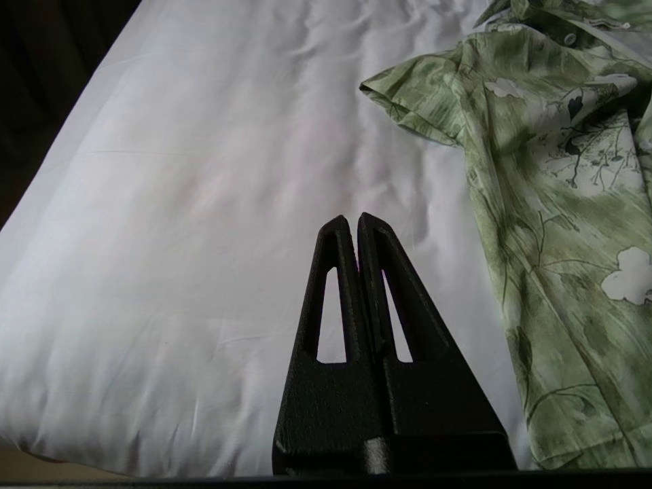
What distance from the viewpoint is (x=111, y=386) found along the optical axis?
0.815ft

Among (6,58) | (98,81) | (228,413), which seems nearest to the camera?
(228,413)

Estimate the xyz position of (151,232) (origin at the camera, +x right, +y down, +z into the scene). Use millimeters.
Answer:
(-124, -8, 308)

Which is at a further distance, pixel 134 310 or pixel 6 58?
pixel 6 58

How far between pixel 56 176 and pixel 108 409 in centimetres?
18.3

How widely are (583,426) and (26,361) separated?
338 millimetres

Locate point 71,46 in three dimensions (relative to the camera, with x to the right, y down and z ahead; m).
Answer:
(-0.650, -0.504, 1.107)

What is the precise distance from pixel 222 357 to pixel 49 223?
0.158m

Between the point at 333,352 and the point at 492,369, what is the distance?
0.347ft

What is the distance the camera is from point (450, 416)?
0.239 feet

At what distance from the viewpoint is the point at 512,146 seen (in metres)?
0.391

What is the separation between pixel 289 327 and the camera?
281 mm

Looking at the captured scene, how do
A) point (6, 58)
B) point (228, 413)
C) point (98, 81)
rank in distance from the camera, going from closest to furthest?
point (228, 413), point (98, 81), point (6, 58)

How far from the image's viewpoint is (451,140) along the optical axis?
0.423 metres

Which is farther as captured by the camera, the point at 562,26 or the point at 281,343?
the point at 562,26

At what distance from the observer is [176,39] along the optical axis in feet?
1.517

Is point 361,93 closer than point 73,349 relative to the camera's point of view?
No

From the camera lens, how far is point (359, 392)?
0.077 metres

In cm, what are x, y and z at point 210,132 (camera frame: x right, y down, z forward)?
(-10.1, -9.7, 38.2)

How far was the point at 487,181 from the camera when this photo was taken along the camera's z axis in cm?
35.2

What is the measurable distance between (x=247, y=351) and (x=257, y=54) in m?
0.341

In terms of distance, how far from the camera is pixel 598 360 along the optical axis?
0.964ft

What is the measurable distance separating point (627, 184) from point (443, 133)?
0.517 ft
